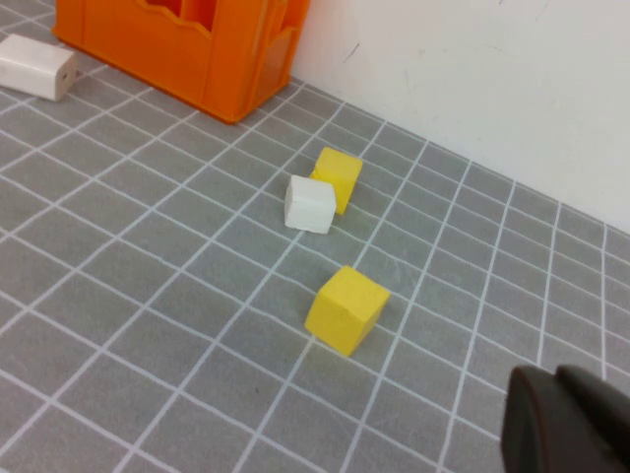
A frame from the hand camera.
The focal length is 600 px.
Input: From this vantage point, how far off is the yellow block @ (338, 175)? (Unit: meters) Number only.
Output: 0.465
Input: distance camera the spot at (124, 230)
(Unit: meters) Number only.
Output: 0.401
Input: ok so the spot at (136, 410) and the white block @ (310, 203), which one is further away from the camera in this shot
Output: white block @ (310, 203)
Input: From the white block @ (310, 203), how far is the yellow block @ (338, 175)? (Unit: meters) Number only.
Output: 0.040
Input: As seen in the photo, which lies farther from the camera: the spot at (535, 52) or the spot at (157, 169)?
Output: spot at (535, 52)
